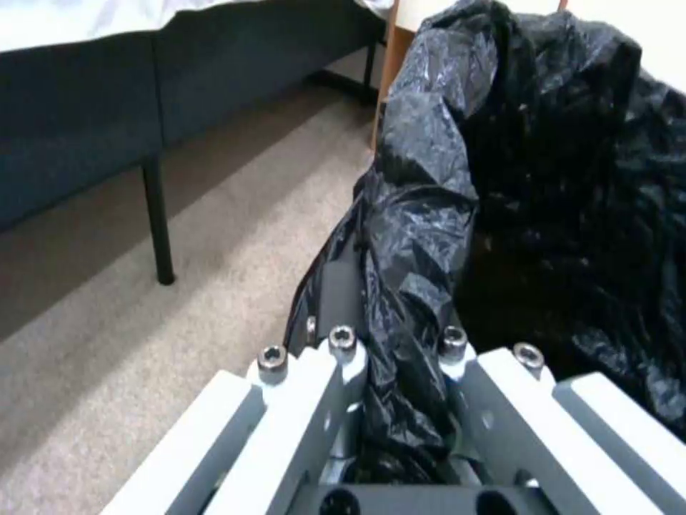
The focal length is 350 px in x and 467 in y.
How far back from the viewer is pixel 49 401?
44.0 centimetres

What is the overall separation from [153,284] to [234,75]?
299 millimetres

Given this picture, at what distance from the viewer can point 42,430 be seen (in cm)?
41.7

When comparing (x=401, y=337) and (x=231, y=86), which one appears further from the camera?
(x=231, y=86)

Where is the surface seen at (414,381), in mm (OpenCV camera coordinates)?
(18, 24, 88)

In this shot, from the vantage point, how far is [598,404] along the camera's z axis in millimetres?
74

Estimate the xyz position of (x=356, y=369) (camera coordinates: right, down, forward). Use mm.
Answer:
(4, 22, 92)

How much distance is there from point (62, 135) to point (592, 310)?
0.482m

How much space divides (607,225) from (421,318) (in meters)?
0.171

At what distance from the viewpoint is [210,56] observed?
0.513m

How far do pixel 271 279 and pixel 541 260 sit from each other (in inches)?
19.78

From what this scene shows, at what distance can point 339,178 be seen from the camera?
941 mm

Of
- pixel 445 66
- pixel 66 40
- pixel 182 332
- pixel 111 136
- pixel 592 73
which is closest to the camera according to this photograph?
pixel 445 66

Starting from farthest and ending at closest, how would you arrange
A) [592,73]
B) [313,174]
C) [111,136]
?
[313,174], [111,136], [592,73]

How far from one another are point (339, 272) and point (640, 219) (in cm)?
18.1

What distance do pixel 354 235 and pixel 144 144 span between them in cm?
43.4

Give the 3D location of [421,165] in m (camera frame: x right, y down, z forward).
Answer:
(0.025, -0.021, 0.110)

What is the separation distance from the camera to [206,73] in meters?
0.515

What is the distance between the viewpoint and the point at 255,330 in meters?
0.566

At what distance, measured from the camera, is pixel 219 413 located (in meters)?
0.076

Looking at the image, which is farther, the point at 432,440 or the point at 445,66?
the point at 445,66

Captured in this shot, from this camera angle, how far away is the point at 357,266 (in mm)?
117

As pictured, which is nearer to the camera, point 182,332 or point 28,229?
point 182,332
